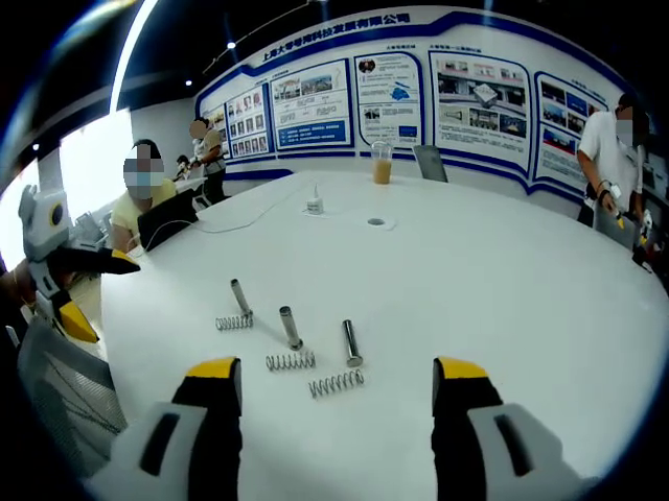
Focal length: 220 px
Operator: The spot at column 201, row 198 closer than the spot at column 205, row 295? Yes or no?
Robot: no
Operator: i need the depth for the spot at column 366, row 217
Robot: roughly 1.8 ft
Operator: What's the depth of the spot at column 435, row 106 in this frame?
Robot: roughly 5.0 ft
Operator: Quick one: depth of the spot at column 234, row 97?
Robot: roughly 8.3 ft
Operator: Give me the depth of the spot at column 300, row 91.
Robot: roughly 6.7 ft
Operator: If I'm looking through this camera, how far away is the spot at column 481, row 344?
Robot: roughly 0.7 ft
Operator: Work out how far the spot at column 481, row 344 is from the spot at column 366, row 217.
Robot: roughly 1.3 ft
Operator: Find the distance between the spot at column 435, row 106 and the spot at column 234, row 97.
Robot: roughly 9.8 ft
